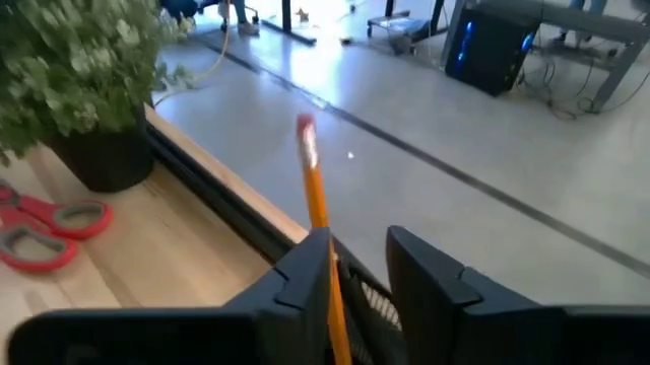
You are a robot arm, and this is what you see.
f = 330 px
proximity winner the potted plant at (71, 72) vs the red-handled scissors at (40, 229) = the potted plant
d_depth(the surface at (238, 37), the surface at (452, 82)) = 0.43 metres
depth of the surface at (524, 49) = 2.07 metres
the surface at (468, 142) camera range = 1.87 metres
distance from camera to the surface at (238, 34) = 2.88 metres
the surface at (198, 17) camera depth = 2.83 metres
